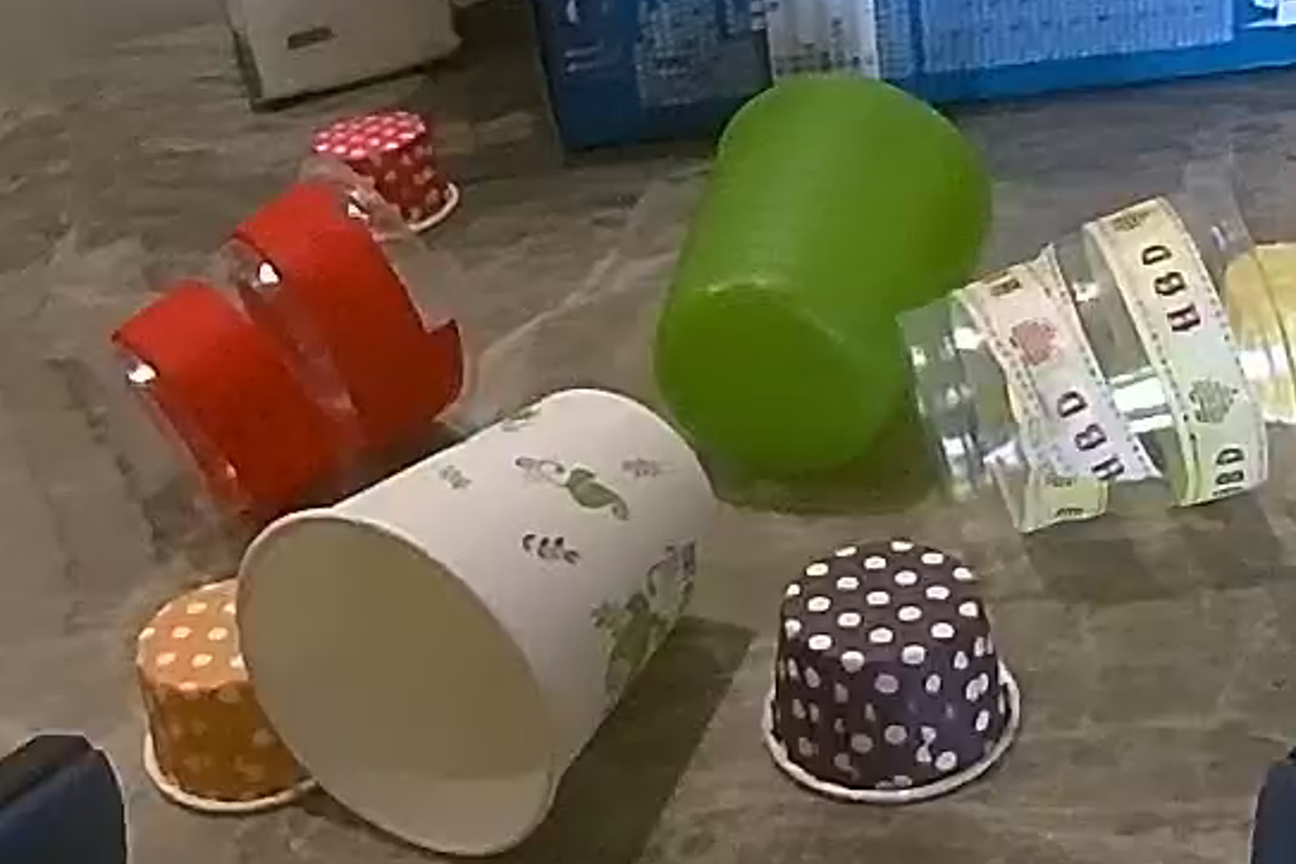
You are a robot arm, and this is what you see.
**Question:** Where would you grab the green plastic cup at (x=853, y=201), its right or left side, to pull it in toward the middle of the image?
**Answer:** left

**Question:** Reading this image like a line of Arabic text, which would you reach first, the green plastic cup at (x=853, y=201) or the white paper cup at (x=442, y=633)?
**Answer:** the green plastic cup

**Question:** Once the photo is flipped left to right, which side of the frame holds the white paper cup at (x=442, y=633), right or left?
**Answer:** right

